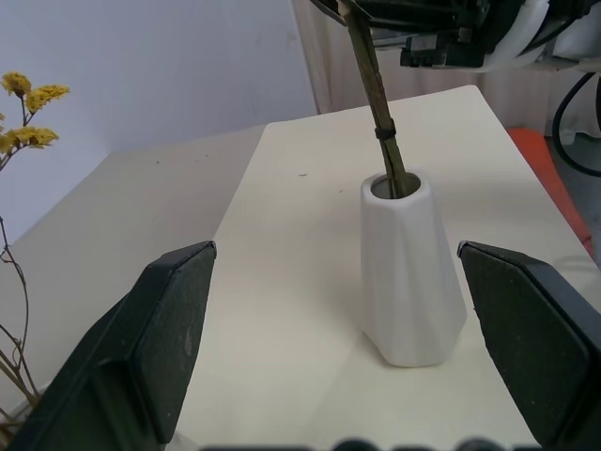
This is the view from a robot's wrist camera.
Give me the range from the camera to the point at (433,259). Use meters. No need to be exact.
0.24 meters
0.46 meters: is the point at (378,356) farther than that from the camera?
no
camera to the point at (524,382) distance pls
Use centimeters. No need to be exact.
7 centimeters
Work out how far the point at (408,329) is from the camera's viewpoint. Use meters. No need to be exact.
0.26 meters
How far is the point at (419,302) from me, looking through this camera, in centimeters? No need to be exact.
25 centimeters
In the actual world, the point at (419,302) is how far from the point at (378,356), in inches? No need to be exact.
2 inches
